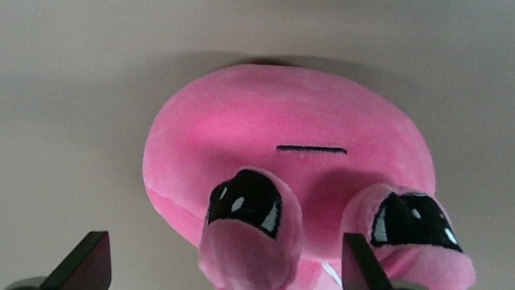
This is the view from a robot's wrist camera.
[request] I need the distance from the fingertips to the pink toy at (271, 160). Use centimeters. Round it. Tell me briefly.
[reply] Estimated at 7 cm.
